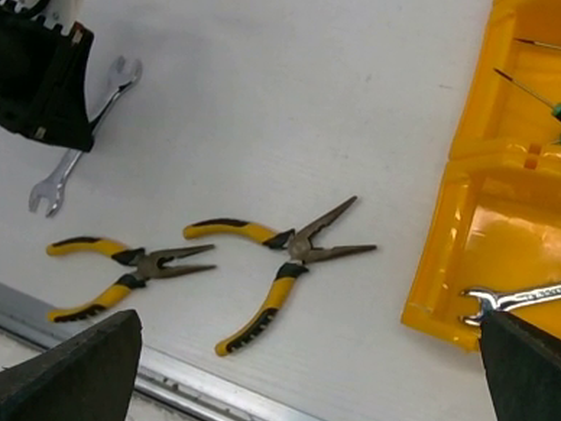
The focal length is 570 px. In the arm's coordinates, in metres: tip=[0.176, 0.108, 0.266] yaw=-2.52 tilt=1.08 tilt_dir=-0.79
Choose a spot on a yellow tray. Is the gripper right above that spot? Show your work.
Yellow tray: pixel (534, 210)
Spot straight below the gripper: (424, 346)
Error right in the image ≈ 0.082 m
Error up in the image ≈ 0.092 m
Image right, in the arm's axes = (cos(yaw), sin(yaw)) = (cos(-2.52), sin(-2.52)) = (-0.813, -0.582)
Image up, in the arm's axes = (-sin(yaw), cos(yaw)) = (0.582, -0.813)
Move = error right × image right + error up × image up = 0.082 × (-0.813, -0.582) + 0.092 × (0.582, -0.813) = (-0.013, -0.123) m
Goal = tip + move = (0.176, 0.108) + (-0.013, -0.123) = (0.163, -0.015) m
Distance to move = √((-0.013)² + (-0.123)²) = 0.124 m
Lined up (within 0.02 m)? 0.124 ≥ 0.02, so no
